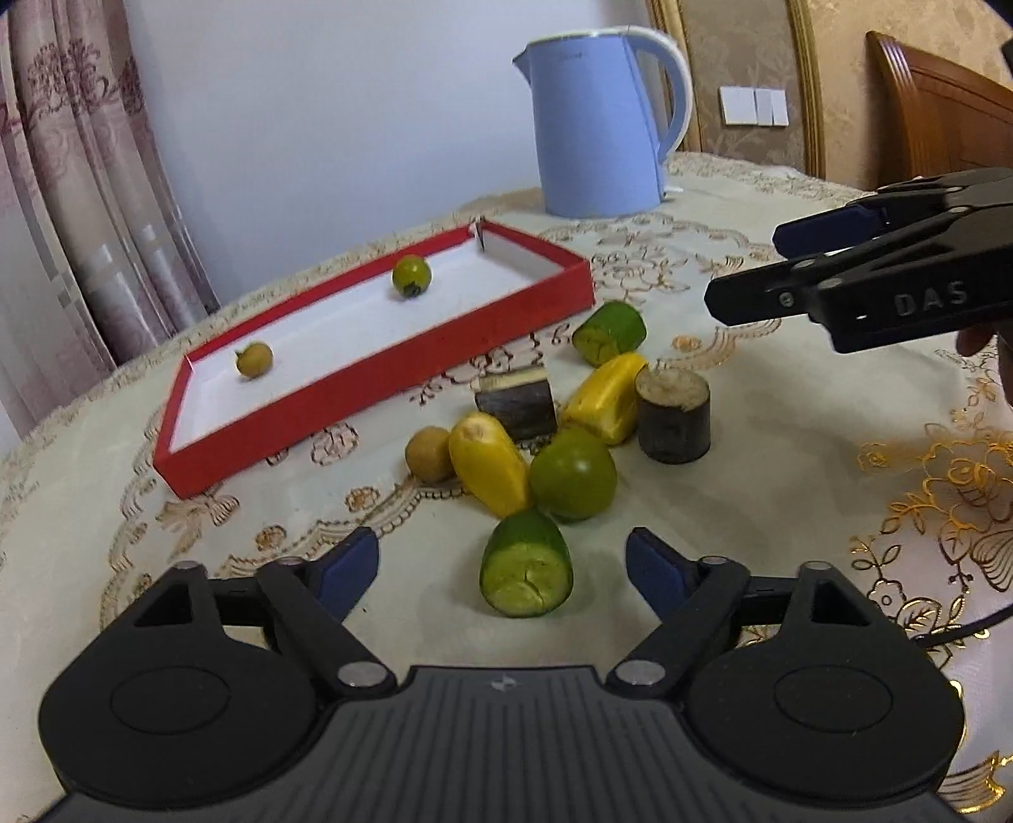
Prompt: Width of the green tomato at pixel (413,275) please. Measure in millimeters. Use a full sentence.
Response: The breadth of the green tomato at pixel (413,275) is about 34 millimeters.

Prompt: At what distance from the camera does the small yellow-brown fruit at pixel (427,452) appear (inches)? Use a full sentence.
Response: Looking through the camera, the small yellow-brown fruit at pixel (427,452) is about 8.4 inches away.

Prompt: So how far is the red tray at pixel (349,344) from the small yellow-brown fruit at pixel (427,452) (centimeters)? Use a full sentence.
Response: distance from the red tray at pixel (349,344) to the small yellow-brown fruit at pixel (427,452) is roughly 18.4 centimeters

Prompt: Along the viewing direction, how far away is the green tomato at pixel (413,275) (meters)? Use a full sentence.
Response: From where the picture was taken, the green tomato at pixel (413,275) is about 0.380 meters away.

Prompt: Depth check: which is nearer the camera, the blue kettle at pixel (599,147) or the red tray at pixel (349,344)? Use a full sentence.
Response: Of the blue kettle at pixel (599,147) and the red tray at pixel (349,344), the shallower in depth is the red tray.

